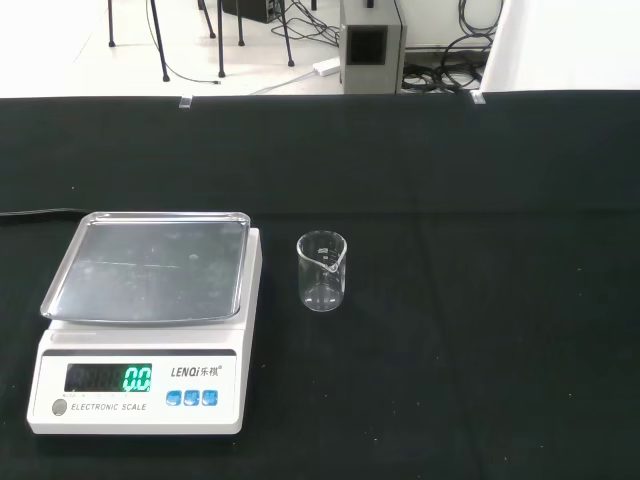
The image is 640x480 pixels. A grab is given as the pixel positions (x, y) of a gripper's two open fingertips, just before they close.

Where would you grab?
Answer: [[287, 264], [355, 265]]

